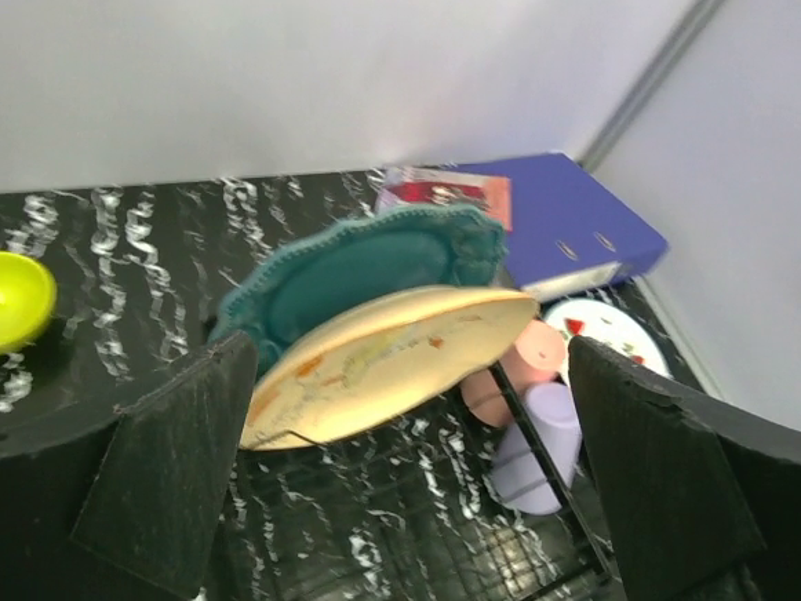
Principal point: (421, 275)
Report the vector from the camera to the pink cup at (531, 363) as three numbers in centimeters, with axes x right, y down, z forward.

11.3, 9.0, 55.0

